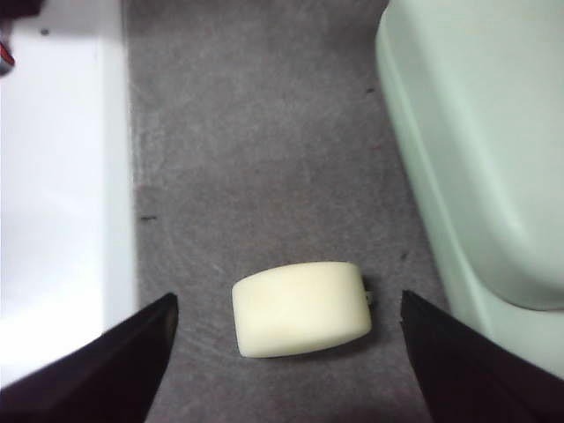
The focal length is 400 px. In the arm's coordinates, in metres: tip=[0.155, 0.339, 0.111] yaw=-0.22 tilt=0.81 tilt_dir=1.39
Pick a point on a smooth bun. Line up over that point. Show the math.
Smooth bun: at (301, 308)
Going straight down, the gripper lands at: (293, 328)
Gap right in the image: about 0.003 m
Gap up in the image: about 0.008 m
Image right, in the arm's axes = (cos(yaw), sin(yaw)) = (cos(-0.22), sin(-0.22)) = (0.976, -0.218)
Image up, in the arm's axes = (-sin(yaw), cos(yaw)) = (0.218, 0.976)
Move = gap right * image right + gap up * image up = 0.003 * (0.976, -0.218) + 0.008 * (0.218, 0.976) = (0.005, 0.007) m
New position = tip + move = (0.155, 0.339) + (0.005, 0.007) = (0.160, 0.346) m
Length of the move = sqrt(0.005^2 + 0.007^2) = 0.009 m
Lined up to begin with (within 0.02 m)? 0.009 < 0.02, so yes
